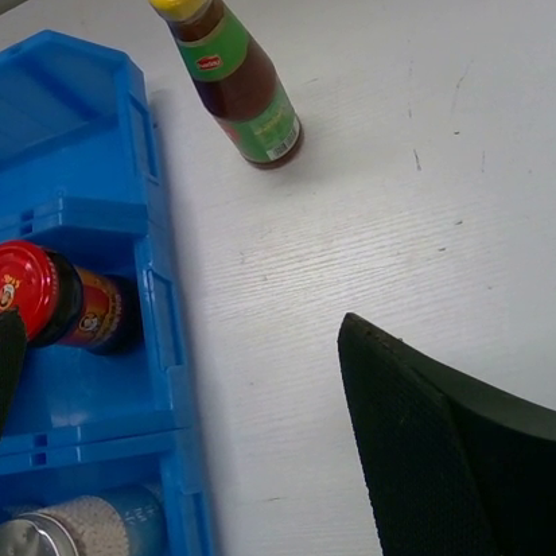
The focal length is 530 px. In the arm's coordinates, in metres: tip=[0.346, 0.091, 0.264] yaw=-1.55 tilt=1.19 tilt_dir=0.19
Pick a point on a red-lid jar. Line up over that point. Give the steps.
Red-lid jar: pixel (72, 306)
Going straight down, the gripper lands at: (335, 378)
Gap right in the picture ≈ -0.142 m
Gap up in the picture ≈ 0.041 m
Picture right, in the arm's axes = (cos(yaw), sin(yaw)) = (cos(-1.55), sin(-1.55)) = (0.021, -1.000)
Picture up, in the arm's axes = (-sin(yaw), cos(yaw)) = (1.000, 0.021)
Move = gap right × picture right + gap up × picture up = -0.142 × (0.021, -1.000) + 0.041 × (1.000, 0.021) = (0.038, 0.143) m
Goal = tip + move = (0.346, 0.091) + (0.038, 0.143) = (0.384, 0.234) m
Distance to move = √(0.038² + 0.143²) = 0.148 m
Lined up before moving (within 0.02 m)? 0.148 ≥ 0.02, so no
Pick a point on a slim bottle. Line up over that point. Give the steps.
Slim bottle: pixel (233, 73)
Going straight down, the gripper lands at: (335, 378)
Gap right in the picture ≈ -0.026 m
Gap up in the picture ≈ 0.170 m
Picture right, in the arm's axes = (cos(yaw), sin(yaw)) = (cos(-1.55), sin(-1.55)) = (0.021, -1.000)
Picture up, in the arm's axes = (-sin(yaw), cos(yaw)) = (1.000, 0.021)
Move = gap right × picture right + gap up × picture up = -0.026 × (0.021, -1.000) + 0.170 × (1.000, 0.021) = (0.169, 0.030) m
Goal = tip + move = (0.346, 0.091) + (0.169, 0.030) = (0.515, 0.121) m
Distance to move = √(0.169² + 0.030²) = 0.172 m
Lined up before moving (within 0.02 m)? 0.172 ≥ 0.02, so no
